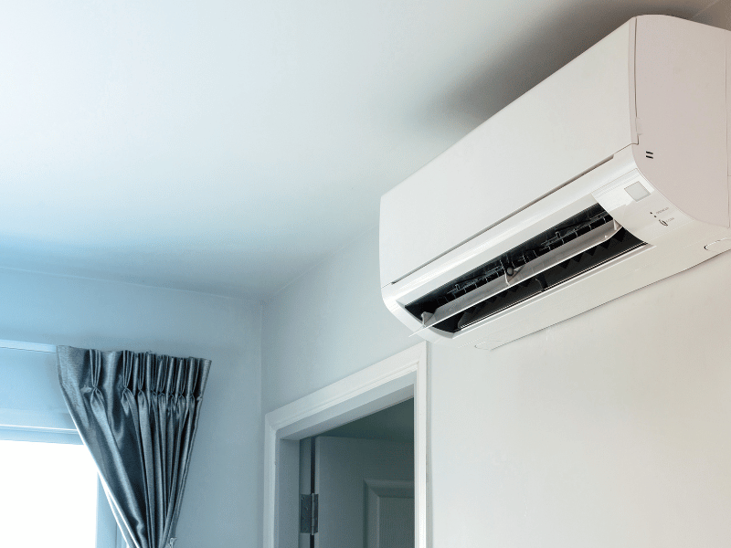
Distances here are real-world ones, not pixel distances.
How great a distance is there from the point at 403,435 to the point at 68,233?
146cm

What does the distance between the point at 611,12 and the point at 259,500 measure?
2.26 m

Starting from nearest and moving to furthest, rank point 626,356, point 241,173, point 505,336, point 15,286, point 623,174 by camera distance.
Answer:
point 623,174, point 626,356, point 505,336, point 241,173, point 15,286

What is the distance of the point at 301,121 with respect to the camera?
2150mm

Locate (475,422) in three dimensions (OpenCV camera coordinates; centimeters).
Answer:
(27, 36, 219)

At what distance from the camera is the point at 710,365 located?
60.6 inches

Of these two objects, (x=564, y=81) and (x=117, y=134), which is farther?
(x=117, y=134)

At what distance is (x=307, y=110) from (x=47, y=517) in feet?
5.61

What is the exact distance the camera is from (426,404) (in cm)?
240

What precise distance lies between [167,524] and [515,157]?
194 cm

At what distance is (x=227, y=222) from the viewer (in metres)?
2.76

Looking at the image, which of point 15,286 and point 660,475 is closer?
point 660,475

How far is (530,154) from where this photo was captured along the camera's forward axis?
164cm

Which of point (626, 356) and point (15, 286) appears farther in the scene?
point (15, 286)

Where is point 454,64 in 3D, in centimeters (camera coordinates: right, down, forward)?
(19, -44, 189)

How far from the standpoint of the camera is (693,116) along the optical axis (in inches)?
57.0

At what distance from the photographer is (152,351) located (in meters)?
3.27

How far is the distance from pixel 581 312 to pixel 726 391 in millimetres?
401

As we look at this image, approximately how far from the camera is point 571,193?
1.53m

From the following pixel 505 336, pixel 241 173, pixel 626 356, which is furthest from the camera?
pixel 241 173

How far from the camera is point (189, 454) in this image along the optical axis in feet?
10.3

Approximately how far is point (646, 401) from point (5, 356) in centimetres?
216

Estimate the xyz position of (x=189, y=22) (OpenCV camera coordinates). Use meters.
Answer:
(-0.34, -0.49, 1.77)
